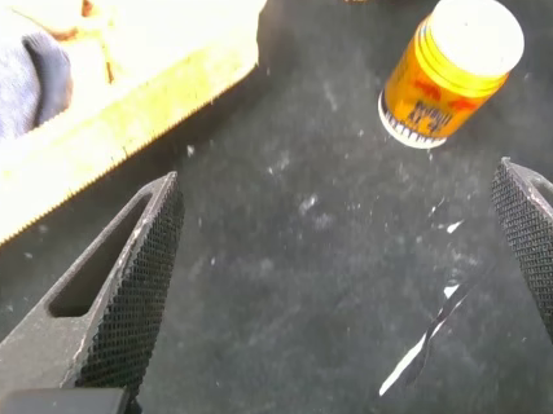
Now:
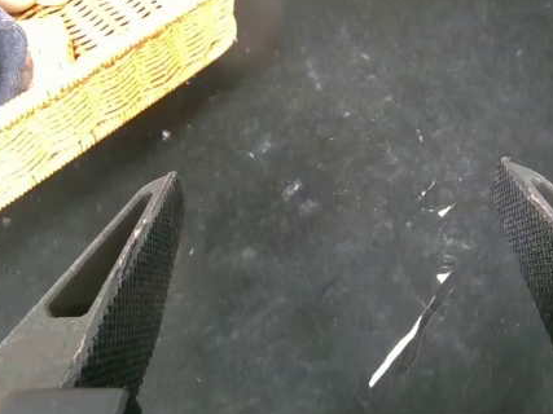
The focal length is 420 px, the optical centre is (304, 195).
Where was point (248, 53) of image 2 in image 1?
[268, 75]
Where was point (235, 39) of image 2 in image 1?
[256, 62]
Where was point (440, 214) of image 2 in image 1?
[449, 230]
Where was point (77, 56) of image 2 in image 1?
[112, 76]
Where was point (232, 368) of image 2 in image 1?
[249, 372]
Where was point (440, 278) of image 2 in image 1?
[448, 292]
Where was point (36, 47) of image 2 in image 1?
[77, 68]
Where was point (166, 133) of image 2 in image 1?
[190, 149]
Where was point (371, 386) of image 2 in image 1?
[381, 394]
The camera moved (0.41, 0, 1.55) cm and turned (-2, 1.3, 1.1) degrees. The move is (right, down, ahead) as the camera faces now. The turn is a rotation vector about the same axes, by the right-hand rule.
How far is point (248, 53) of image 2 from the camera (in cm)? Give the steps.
Same point in image 1: (268, 75)
Lens distortion: small
Without the rotation = (268, 75) rotated by (2, -1.3, -1.1) degrees = (255, 59)
Disparity in x = 255 − 248 = 7 px, too small to triangulate
Depth by eye ≈ 30.4 cm
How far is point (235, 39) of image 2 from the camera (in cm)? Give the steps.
Same point in image 1: (256, 62)
Lens distortion: small
Without the rotation = (256, 62) rotated by (2, -1.3, -1.1) degrees = (243, 46)
Disparity in x = 243 − 235 = 8 px, too small to triangulate
Depth by eye ≈ 30.5 cm
